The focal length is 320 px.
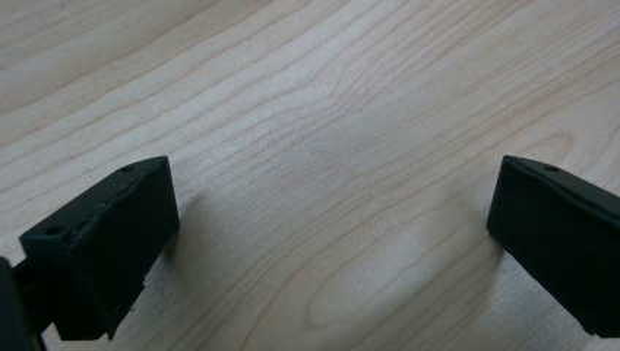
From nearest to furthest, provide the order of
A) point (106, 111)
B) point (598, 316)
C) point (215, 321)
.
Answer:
1. point (598, 316)
2. point (215, 321)
3. point (106, 111)

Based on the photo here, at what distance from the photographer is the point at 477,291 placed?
0.087 meters

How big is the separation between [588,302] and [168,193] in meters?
0.092

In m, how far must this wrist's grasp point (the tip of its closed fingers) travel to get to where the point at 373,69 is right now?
0.046

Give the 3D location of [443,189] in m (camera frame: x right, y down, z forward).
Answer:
(0.042, 0.004, 0.097)

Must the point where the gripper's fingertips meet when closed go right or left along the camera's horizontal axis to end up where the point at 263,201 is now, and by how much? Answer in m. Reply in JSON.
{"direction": "left", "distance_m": 0.024}

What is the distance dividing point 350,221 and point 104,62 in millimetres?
103

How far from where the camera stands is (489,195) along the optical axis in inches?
3.80

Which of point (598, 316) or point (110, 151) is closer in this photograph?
point (598, 316)

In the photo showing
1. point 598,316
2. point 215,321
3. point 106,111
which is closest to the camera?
point 598,316

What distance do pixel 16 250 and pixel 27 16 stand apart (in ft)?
0.307

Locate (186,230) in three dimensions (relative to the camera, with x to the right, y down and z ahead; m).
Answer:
(-0.036, 0.016, 0.092)

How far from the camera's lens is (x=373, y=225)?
93 millimetres

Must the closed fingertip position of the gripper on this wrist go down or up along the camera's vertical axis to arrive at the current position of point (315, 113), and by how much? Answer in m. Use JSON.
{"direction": "up", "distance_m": 0.027}

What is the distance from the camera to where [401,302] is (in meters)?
0.086

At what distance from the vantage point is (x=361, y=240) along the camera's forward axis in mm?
92

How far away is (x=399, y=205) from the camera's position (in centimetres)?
9.5

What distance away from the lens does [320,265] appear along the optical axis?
0.089m

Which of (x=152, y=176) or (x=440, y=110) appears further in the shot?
(x=440, y=110)

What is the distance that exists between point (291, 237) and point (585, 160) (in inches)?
3.83

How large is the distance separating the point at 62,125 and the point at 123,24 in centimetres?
4.5

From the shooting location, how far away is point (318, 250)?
3.57 inches

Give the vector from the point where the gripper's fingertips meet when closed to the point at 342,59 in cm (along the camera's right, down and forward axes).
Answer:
(0.2, -4.8, 0.2)

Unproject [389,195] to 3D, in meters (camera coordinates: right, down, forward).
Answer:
(0.025, 0.006, 0.096)

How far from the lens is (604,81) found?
0.367 feet

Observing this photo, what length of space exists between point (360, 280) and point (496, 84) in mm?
84
